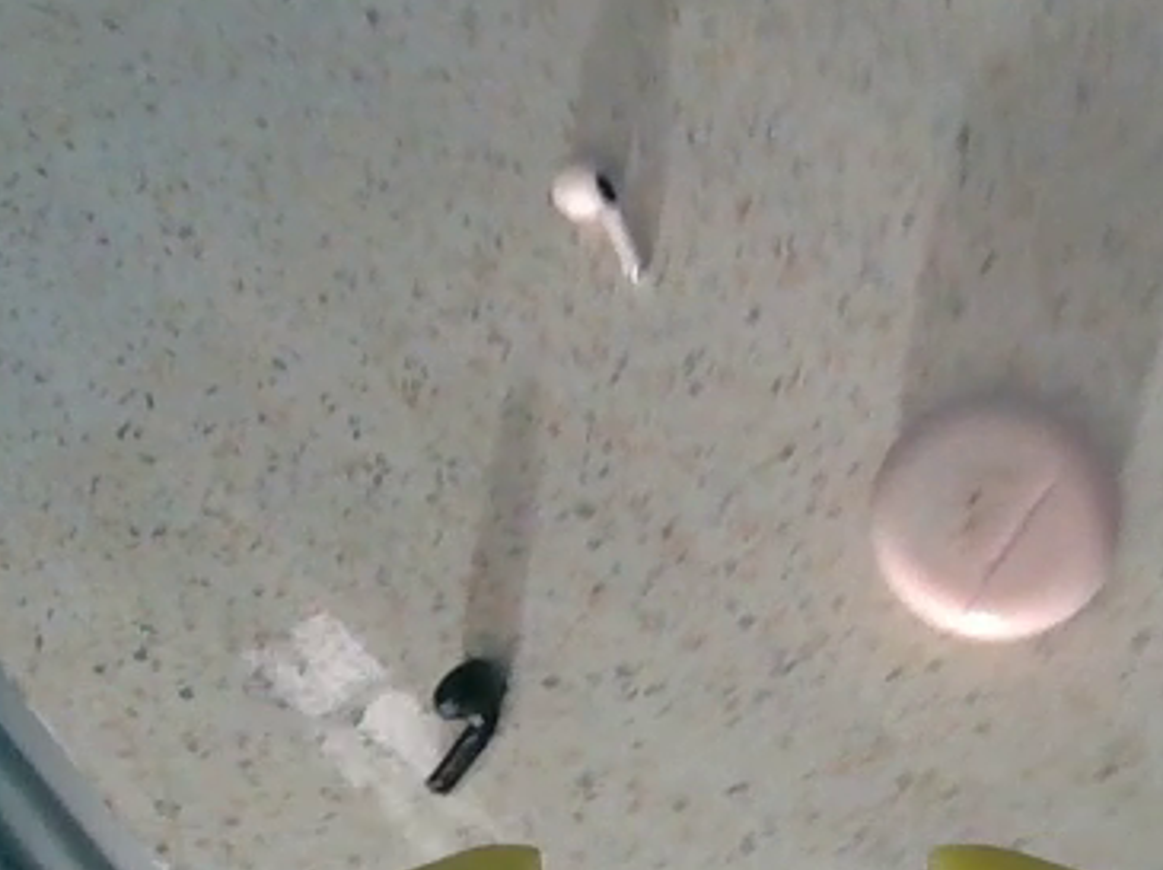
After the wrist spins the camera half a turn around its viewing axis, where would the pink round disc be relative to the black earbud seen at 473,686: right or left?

Left

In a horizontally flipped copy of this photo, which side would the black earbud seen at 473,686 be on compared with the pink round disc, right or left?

Right

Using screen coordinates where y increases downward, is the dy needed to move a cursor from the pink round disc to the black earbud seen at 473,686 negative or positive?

Positive

